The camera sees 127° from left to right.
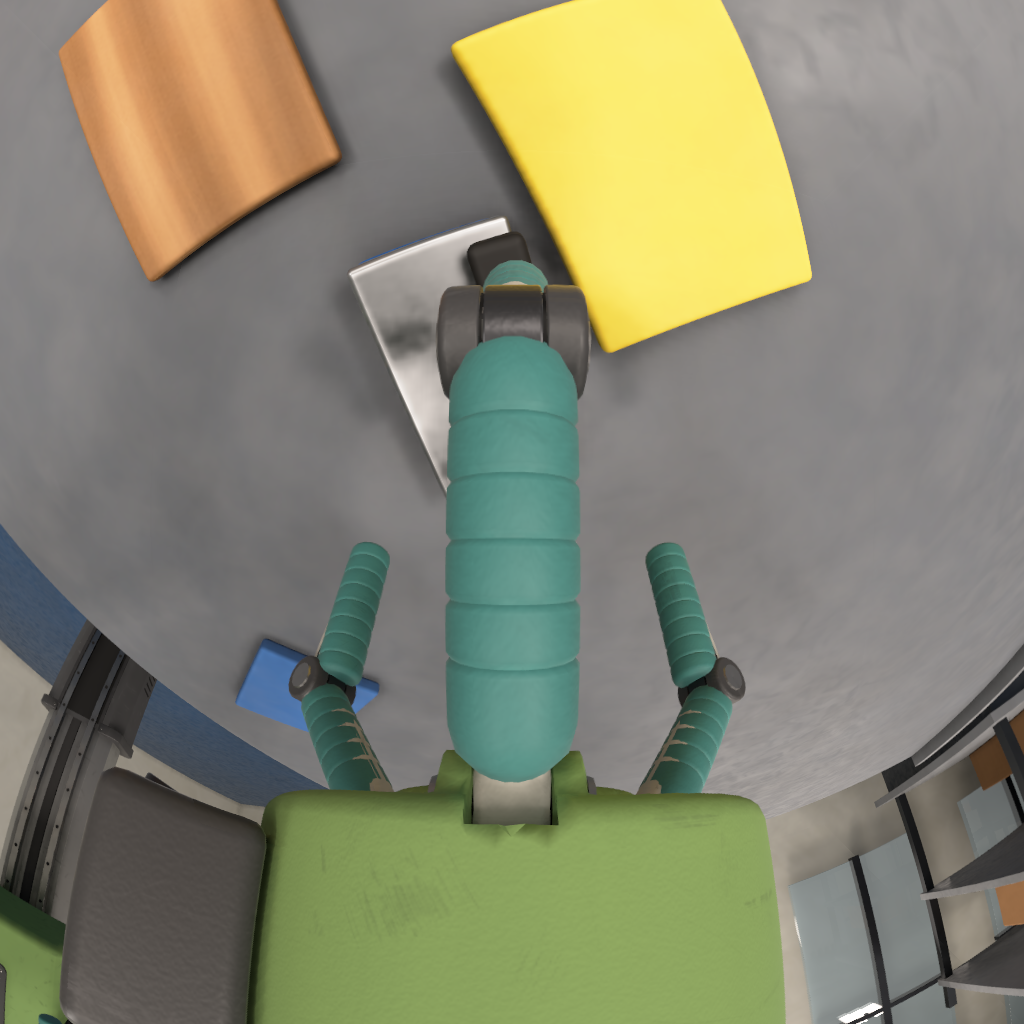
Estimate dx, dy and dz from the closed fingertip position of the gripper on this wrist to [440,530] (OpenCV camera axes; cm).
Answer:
(-3.5, 1.6, 8.4)

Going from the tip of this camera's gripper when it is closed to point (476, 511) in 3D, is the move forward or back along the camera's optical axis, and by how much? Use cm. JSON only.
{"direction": "back", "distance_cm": 9.1}

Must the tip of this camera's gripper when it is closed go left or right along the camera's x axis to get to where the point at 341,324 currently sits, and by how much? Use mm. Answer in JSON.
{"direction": "left", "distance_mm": 64}

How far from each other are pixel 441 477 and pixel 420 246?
0.084 metres

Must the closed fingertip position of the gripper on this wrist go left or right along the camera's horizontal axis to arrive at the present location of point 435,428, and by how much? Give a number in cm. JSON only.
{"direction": "left", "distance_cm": 2.8}

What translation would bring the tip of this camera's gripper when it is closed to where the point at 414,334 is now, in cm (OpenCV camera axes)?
(-3.3, -4.9, 0.5)

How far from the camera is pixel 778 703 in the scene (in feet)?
1.272

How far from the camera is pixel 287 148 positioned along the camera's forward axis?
0.333 ft

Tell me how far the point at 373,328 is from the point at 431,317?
19 millimetres

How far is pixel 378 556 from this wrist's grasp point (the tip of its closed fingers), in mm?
52

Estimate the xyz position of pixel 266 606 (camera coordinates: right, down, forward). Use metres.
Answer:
(-0.150, 0.058, 0.251)

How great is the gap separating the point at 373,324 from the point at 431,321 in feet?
0.061

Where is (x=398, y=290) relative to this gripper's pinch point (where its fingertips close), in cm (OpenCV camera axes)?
(-3.7, -6.1, -0.5)

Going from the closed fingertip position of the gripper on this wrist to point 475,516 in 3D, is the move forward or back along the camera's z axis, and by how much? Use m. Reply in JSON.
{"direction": "back", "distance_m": 0.091}

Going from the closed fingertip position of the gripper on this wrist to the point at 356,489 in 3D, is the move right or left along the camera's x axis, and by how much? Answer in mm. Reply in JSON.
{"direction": "left", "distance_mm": 71}

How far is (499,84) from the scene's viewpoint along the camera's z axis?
0.306 feet

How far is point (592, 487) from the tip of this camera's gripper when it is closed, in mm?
79

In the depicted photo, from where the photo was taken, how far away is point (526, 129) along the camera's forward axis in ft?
0.339

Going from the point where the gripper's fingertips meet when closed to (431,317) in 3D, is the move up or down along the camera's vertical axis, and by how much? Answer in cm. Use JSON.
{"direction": "up", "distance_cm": 5.4}

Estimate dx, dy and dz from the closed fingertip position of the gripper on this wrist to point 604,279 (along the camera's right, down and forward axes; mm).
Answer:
(29, -69, 3)
